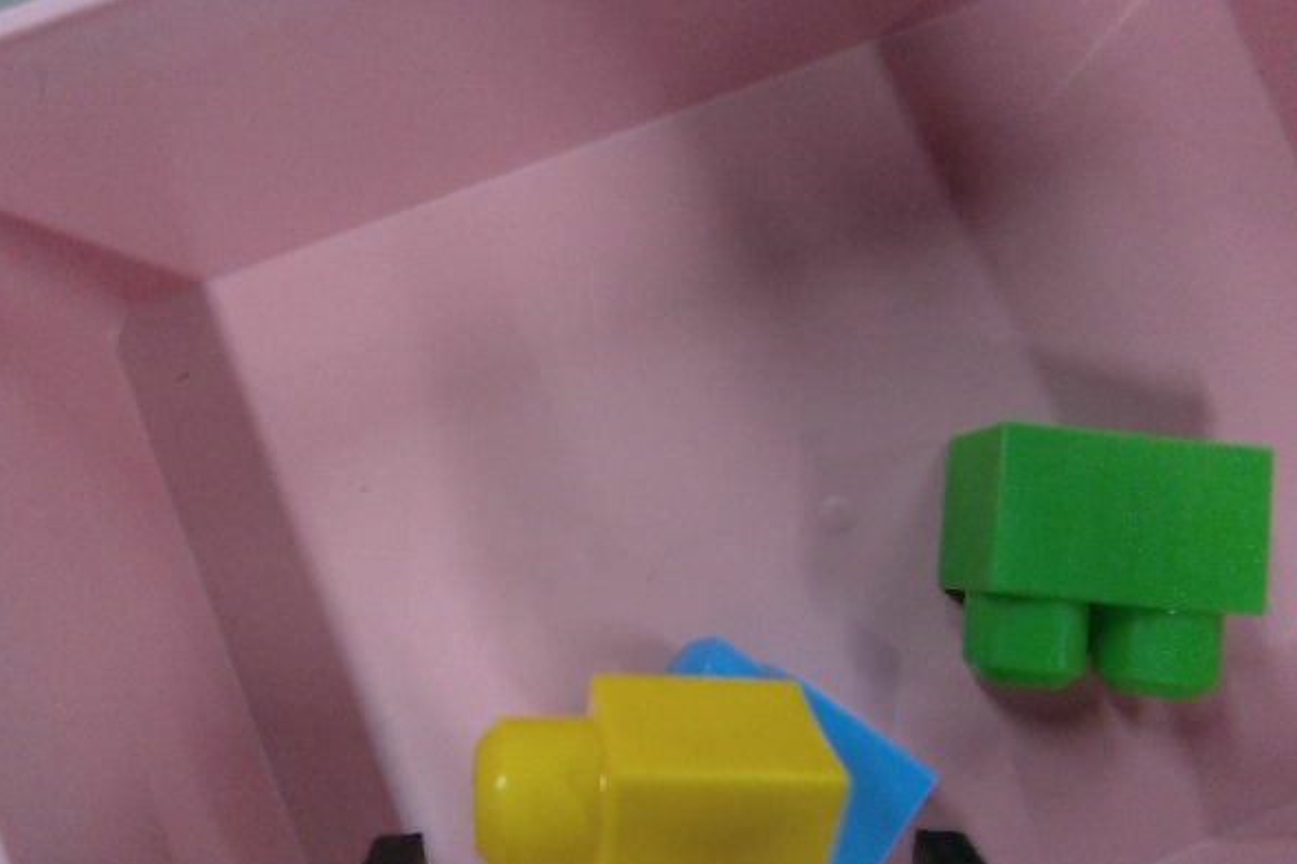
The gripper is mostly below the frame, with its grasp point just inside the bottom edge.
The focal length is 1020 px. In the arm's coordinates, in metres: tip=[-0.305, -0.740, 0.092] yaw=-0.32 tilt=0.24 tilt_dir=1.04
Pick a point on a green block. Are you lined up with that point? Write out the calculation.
Green block: pixel (1113, 546)
Going straight down, the gripper lands at: (678, 862)
Gap right in the picture ≈ 0.105 m
Gap up in the picture ≈ 0.052 m
Picture right, in the arm's axes = (cos(yaw), sin(yaw)) = (cos(-0.32), sin(-0.32)) = (0.949, -0.315)
Picture up, in the arm's axes = (-sin(yaw), cos(yaw)) = (0.315, 0.949)
Move = gap right · picture right + gap up · picture up = 0.105 · (0.949, -0.315) + 0.052 · (0.315, 0.949) = (0.116, 0.016) m
Target = tip + move = (-0.305, -0.740) + (0.116, 0.016) = (-0.189, -0.724) m
Distance to move = √(0.116² + 0.016²) = 0.117 m
Lined up (within 0.02 m)? 0.117 ≥ 0.02, so no
